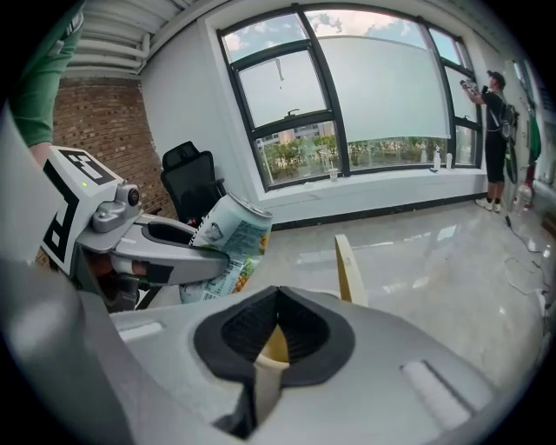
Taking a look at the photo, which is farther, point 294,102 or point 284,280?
point 294,102

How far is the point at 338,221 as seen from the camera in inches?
50.47

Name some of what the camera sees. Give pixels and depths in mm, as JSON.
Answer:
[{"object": "can", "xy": [228, 236], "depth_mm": 125}]

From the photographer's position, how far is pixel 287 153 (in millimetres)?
1325

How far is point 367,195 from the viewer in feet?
3.573

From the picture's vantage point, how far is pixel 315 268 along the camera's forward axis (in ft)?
2.962

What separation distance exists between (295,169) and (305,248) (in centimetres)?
87.7

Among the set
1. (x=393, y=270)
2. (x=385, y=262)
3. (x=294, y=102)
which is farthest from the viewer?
(x=294, y=102)

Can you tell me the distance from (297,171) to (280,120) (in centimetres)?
57.5

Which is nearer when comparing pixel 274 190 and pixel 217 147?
pixel 217 147

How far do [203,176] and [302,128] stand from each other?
3.520 ft

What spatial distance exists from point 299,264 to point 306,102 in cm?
150.0

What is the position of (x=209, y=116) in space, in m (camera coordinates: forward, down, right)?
(0.925, -0.984, -0.653)

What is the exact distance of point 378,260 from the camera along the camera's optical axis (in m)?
0.782

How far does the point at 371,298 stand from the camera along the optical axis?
591mm

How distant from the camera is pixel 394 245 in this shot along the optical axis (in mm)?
826

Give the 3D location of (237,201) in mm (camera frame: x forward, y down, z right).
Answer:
(118, -21, -40)

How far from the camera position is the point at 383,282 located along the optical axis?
637 millimetres
